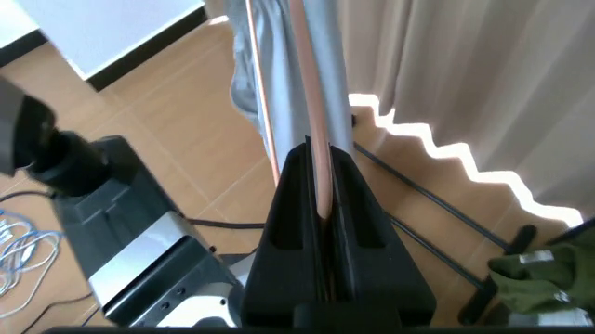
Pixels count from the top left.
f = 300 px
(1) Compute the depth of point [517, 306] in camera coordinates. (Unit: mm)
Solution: That's 564 millimetres.
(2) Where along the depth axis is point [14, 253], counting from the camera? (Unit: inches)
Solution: Close to 50.9 inches.
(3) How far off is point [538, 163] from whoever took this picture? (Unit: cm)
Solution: Roughly 97.2 centimetres.
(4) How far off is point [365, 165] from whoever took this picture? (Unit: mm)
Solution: Maybe 1171 millimetres.
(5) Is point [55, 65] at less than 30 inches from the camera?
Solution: Nope
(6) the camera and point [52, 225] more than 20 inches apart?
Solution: Yep
